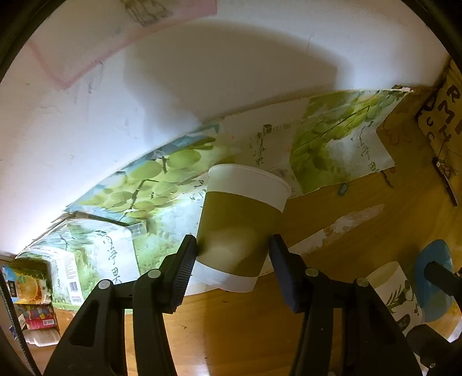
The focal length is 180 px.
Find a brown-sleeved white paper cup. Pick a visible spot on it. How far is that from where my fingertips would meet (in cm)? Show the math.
Where the fingertips would meet: at (231, 239), depth ≈ 13.1 cm
Brown-sleeved white paper cup: at (244, 202), depth ≈ 11.3 cm
Forward = object depth − fingertip depth = 11.3 − 13.1 = -1.8 cm
Right of the fingertips ≈ 0.9 cm
Down from the fingertips ≈ -2.9 cm
Straight-line distance = √(forward² + right² + down²) = √((-1.8)² + 0.9² + (-2.9)²) = 3.5 cm
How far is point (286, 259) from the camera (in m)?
0.089
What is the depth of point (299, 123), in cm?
12.6
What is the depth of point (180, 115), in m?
0.087
